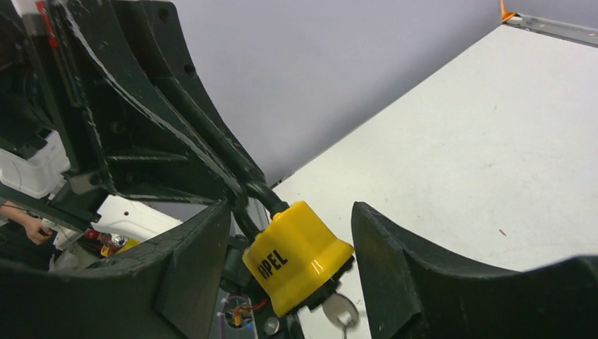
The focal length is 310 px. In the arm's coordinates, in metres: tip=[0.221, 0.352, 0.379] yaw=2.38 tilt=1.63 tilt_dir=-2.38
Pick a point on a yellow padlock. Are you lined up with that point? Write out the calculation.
Yellow padlock: pixel (296, 258)
Spot straight below the gripper: (293, 209)
Error right in the picture ≈ -0.004 m
Error up in the picture ≈ -0.022 m
Picture right, in the arm's axes = (cos(yaw), sin(yaw)) = (cos(2.38), sin(2.38)) = (-0.724, 0.690)
Picture up, in the arm's axes = (-sin(yaw), cos(yaw)) = (-0.690, -0.724)
Move = error right × picture right + error up × picture up = -0.004 × (-0.724, 0.690) + (-0.022) × (-0.690, -0.724) = (0.018, 0.013) m
New position = tip + move = (0.221, 0.352) + (0.018, 0.013) = (0.239, 0.365) m
Distance to move = √(0.018² + 0.013²) = 0.022 m
Lined up (within 0.02 m)? 0.022 ≥ 0.02, so no
